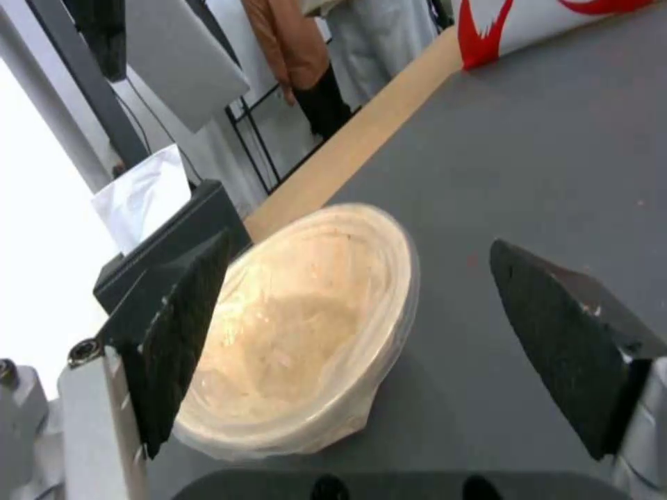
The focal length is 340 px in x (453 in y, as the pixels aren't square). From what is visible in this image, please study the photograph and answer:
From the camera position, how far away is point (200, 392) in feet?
0.690

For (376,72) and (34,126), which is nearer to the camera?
(34,126)

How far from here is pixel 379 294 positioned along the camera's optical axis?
187 millimetres

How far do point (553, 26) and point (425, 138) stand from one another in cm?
19.5

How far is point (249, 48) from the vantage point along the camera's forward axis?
275.1 centimetres

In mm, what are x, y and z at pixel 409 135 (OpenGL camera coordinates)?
(116, 132, -518)

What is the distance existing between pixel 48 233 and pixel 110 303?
20.1 centimetres

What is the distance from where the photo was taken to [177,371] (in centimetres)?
9.1

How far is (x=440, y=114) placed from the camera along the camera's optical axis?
1.671 feet

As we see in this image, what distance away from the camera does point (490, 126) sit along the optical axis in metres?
0.401

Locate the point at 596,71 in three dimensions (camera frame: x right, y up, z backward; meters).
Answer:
(0.281, 0.144, -0.359)

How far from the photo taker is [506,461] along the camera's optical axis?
161 millimetres

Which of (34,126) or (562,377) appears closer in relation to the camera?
(562,377)

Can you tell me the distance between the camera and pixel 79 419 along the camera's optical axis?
2.46 inches

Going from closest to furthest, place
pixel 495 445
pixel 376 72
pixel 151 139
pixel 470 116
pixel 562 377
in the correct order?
pixel 562 377, pixel 495 445, pixel 470 116, pixel 376 72, pixel 151 139

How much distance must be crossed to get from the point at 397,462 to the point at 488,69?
1.676 ft

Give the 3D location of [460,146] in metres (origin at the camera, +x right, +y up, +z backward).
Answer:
(0.153, 0.094, -0.405)

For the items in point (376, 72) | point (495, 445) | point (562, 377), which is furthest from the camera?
point (376, 72)

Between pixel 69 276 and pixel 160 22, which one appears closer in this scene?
pixel 69 276

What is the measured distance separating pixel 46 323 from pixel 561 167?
728mm

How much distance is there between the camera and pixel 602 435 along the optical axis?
3.11 inches

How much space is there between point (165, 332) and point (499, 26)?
1.832ft

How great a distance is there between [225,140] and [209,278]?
9.179 ft
